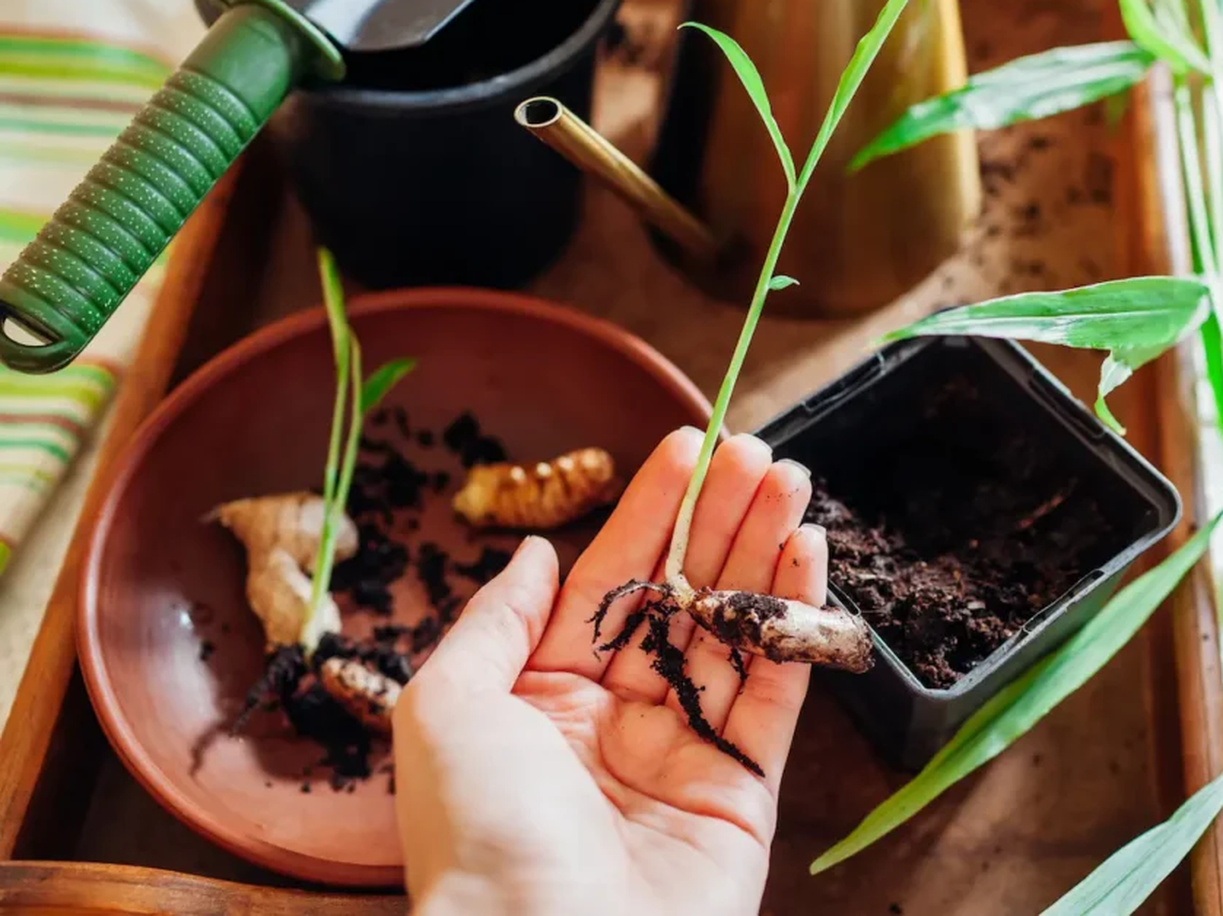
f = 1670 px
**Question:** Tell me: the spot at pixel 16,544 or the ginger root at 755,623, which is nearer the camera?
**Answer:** The ginger root at 755,623.

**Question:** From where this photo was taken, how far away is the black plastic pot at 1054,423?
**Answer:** 472mm.

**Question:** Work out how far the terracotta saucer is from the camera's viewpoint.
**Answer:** 521mm.

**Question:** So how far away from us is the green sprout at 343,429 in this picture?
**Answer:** 525mm.

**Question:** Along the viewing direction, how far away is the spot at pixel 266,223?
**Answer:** 570mm.

